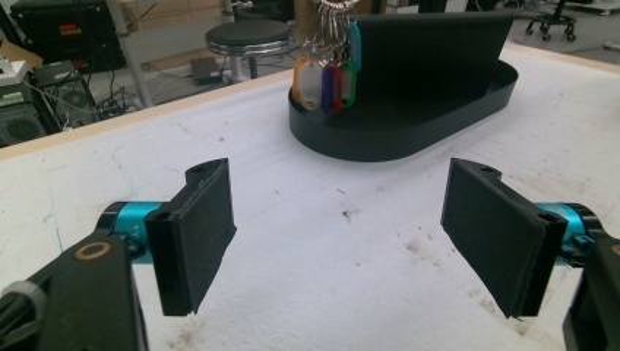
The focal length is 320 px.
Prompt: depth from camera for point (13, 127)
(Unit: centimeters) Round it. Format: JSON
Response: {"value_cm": 112}

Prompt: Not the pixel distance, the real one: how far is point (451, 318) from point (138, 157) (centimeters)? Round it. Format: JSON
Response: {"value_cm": 28}

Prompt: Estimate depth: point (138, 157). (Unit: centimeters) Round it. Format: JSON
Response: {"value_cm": 29}

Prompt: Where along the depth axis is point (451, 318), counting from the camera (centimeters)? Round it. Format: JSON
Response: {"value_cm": 17}

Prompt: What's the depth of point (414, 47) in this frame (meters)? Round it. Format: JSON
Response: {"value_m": 0.33}

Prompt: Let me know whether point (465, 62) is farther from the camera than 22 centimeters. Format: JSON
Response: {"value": true}

